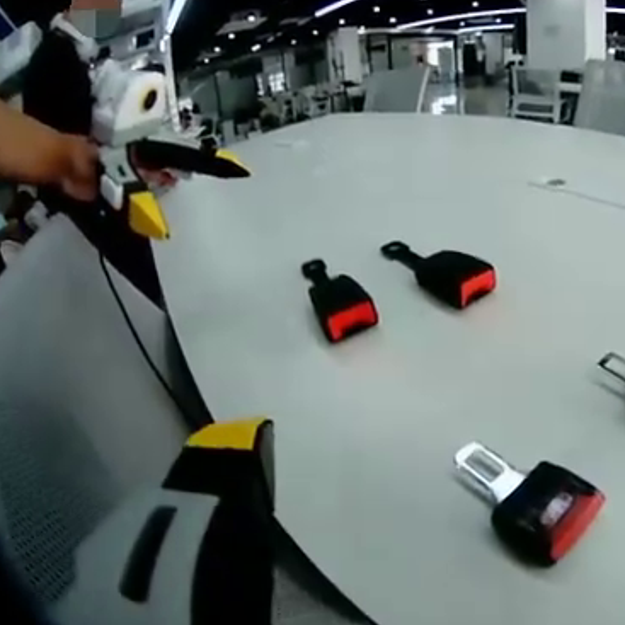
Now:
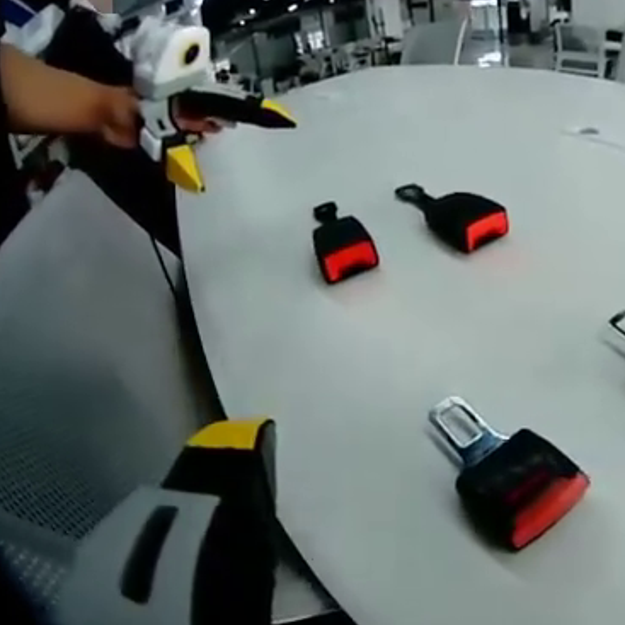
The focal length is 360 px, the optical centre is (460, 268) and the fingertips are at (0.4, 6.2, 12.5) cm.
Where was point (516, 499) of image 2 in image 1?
[546, 521]
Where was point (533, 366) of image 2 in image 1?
[537, 408]
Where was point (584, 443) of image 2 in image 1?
[591, 469]
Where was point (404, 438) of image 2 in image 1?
[430, 483]
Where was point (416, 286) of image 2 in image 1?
[416, 342]
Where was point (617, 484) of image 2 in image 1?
[624, 499]
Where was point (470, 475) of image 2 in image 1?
[503, 508]
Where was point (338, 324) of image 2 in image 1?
[345, 381]
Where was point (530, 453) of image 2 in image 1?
[552, 481]
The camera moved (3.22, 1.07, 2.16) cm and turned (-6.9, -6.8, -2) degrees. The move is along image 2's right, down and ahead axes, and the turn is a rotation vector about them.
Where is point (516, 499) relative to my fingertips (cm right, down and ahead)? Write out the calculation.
Match in image 1: (546, 521)
Lens distortion: too large to triangulate
Depth ≈ 12.6 cm
Right of the camera ≈ 2.3 cm
Down from the camera ≈ 9.6 cm
From the fingertips = (right, down, depth) − fingertips = (2.3, 9.6, 12.6) − (0.4, 6.2, 12.5) = (1.9, 3.4, 0.1) cm
Is that point where the fingertips would close? no
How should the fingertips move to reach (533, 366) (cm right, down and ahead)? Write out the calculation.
Match in image 1: (537, 408)
Lens distortion: small
With the camera's turn undone = (537, 408) rotated by (6.9, 6.8, 2) degrees = (575, 367)
Parallax in x = 575 − 533 = 42 px
Pixels from centre = 575 − 460 = 115 px
Depth = (focal length × move right − pixels from centre × move ahead) ÷ parallax = (360 × 3.22 − 115 × 2.16) ÷ 42 = (1159.2 − 248.4) ÷ 42 = 910.8 ÷ 42 = 21.7 cm
Right of the camera ≈ 4.6 cm
Down from the camera ≈ 6.2 cm
From the fingertips = (right, down, depth) − fingertips = (4.6, 6.2, 21.7) − (0.4, 6.2, 12.5) = (4.2, 0.0, 9.2) cm
Is that point where the fingertips would close? no
